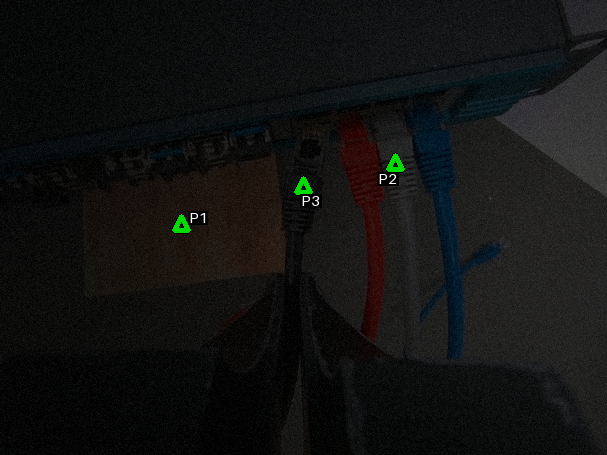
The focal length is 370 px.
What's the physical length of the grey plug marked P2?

3.3 cm

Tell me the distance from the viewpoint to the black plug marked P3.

13.5 cm

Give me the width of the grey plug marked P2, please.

1.2 cm

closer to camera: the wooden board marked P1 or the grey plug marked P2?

The grey plug

